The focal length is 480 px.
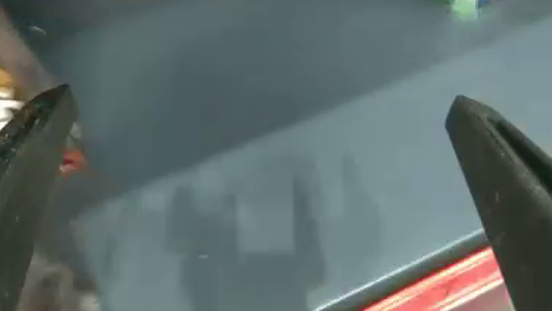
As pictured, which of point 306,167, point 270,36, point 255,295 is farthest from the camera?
point 270,36

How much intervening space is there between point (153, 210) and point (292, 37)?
0.567 feet

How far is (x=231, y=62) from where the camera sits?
1.246ft

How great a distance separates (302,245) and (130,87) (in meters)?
0.175

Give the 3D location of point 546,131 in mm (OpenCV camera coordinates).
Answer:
(181, -17, 359)

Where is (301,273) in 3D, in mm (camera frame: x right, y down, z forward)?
(13, 71, 309)

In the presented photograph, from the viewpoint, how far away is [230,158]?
343 millimetres

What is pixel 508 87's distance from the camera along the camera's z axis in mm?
375

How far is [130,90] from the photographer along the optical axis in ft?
1.204

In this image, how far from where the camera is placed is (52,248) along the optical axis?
312mm

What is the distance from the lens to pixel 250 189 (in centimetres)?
33.3

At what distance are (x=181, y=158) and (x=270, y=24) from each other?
135mm

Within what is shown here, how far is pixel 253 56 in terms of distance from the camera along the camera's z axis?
382mm

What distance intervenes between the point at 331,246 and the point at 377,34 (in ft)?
0.575

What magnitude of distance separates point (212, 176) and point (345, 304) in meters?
0.117

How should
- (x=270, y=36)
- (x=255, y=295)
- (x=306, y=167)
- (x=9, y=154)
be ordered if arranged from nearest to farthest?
1. (x=9, y=154)
2. (x=255, y=295)
3. (x=306, y=167)
4. (x=270, y=36)

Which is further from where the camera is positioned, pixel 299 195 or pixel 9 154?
pixel 299 195

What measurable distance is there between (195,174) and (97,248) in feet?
0.262

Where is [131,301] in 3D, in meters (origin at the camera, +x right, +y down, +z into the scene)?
(-0.090, 0.089, 0.299)

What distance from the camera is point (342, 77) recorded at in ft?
1.230

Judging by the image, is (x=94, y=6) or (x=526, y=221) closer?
(x=526, y=221)

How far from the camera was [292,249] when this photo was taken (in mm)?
316

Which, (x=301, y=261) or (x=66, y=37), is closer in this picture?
(x=301, y=261)
